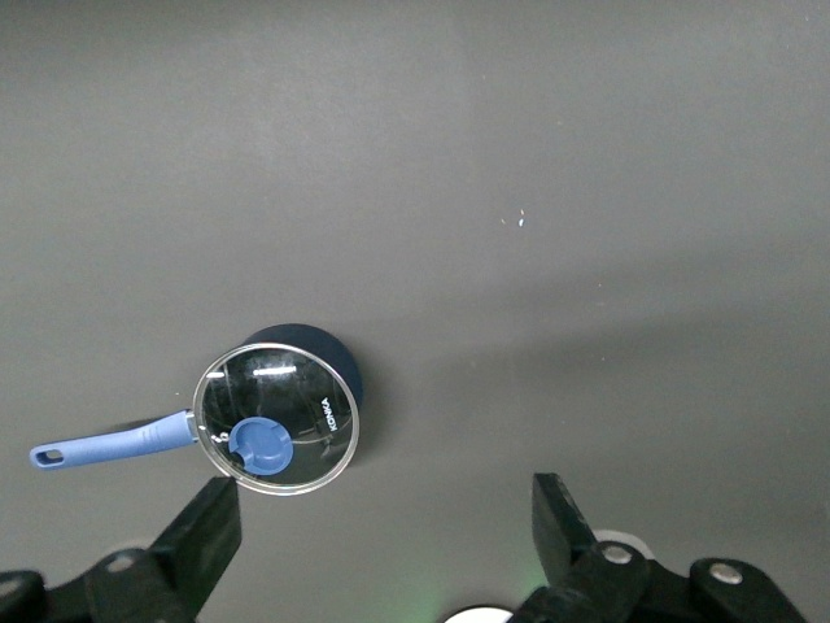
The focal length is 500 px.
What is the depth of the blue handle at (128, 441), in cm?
55.0
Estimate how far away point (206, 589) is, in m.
0.13
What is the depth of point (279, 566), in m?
0.66
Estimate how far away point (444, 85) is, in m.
0.49
